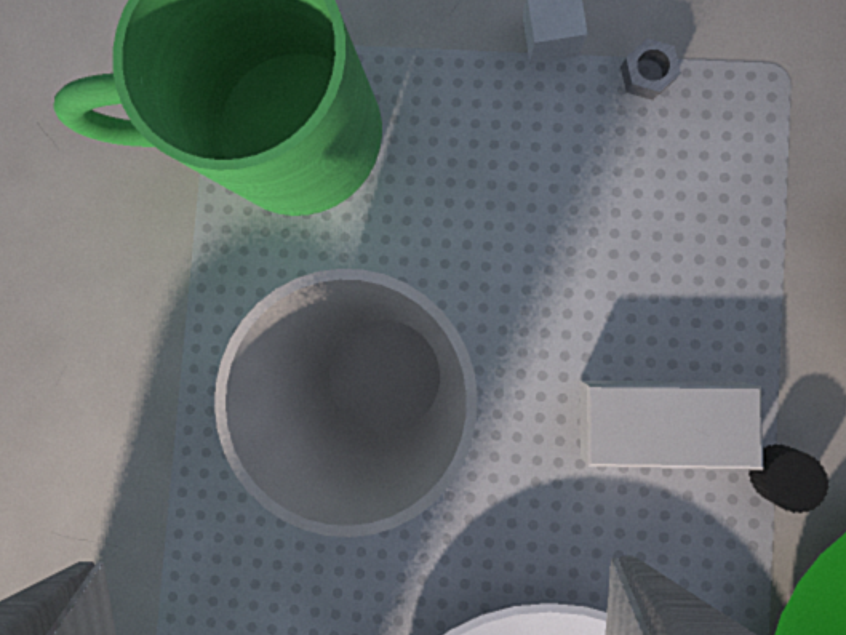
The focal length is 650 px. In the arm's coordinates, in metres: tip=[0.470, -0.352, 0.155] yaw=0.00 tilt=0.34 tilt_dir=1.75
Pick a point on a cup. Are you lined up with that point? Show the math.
Cup: at (346, 402)
Where the gripper would land: (424, 438)
Gap right in the picture ~ -0.034 m
Gap up in the picture ~ 0.009 m
Picture right, in the arm's axes = (cos(yaw), sin(yaw)) = (cos(0.00), sin(0.00)) = (1.000, 0.000)
Picture up, in the arm's axes = (-sin(yaw), cos(yaw)) = (0.000, 1.000)
Move = gap right * picture right + gap up * picture up = -0.034 * (1.000, 0.000) + 0.009 * (0.000, 1.000) = (-0.034, 0.009) m
Target = tip + move = (0.470, -0.352) + (-0.034, 0.009) = (0.436, -0.343) m
Length of the move = sqrt((-0.034)**2 + 0.009**2) = 0.035 m
Lined up (within 0.02 m)? 0.035 >= 0.02, so no
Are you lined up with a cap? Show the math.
Cap: at (790, 479)
Where the gripper would land: (424, 438)
Gap right in the picture ~ 0.133 m
Gap up in the picture ~ -0.018 m
Picture right, in the arm's axes = (cos(yaw), sin(yaw)) = (cos(0.00), sin(0.00)) = (1.000, 0.000)
Picture up, in the arm's axes = (-sin(yaw), cos(yaw)) = (0.000, 1.000)
Move = gap right * picture right + gap up * picture up = 0.133 * (1.000, 0.000) + (-0.018) * (0.000, 1.000) = (0.133, -0.018) m
Target = tip + move = (0.470, -0.352) + (0.133, -0.018) = (0.603, -0.370) m
Length of the move = sqrt(0.133**2 + (-0.018)**2) = 0.134 m
Lined up (within 0.02 m)? 0.134 >= 0.02, so no
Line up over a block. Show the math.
Block: at (670, 424)
Where the gripper would land: (424, 438)
Gap right in the picture ~ 0.089 m
Gap up in the picture ~ 0.003 m
Picture right, in the arm's axes = (cos(yaw), sin(yaw)) = (cos(0.00), sin(0.00)) = (1.000, 0.000)
Picture up, in the arm's axes = (-sin(yaw), cos(yaw)) = (0.000, 1.000)
Move = gap right * picture right + gap up * picture up = 0.089 * (1.000, 0.000) + 0.003 * (0.000, 1.000) = (0.089, 0.003) m
Target = tip + move = (0.470, -0.352) + (0.089, 0.003) = (0.559, -0.349) m
Length of the move = sqrt(0.089**2 + 0.003**2) = 0.089 m
Lined up already (within 0.02 m)? 0.089 >= 0.02, so no
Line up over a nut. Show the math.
Nut: at (654, 55)
Where the gripper would land: (424, 438)
Gap right in the picture ~ 0.092 m
Gap up in the picture ~ 0.147 m
Picture right, in the arm's axes = (cos(yaw), sin(yaw)) = (cos(0.00), sin(0.00)) = (1.000, 0.000)
Picture up, in the arm's axes = (-sin(yaw), cos(yaw)) = (0.000, 1.000)
Move = gap right * picture right + gap up * picture up = 0.092 * (1.000, 0.000) + 0.147 * (0.000, 1.000) = (0.092, 0.147) m
Target = tip + move = (0.470, -0.352) + (0.092, 0.147) = (0.562, -0.205) m
Length of the move = sqrt(0.092**2 + 0.147**2) = 0.173 m
Lined up already (within 0.02 m)? 0.173 >= 0.02, so no
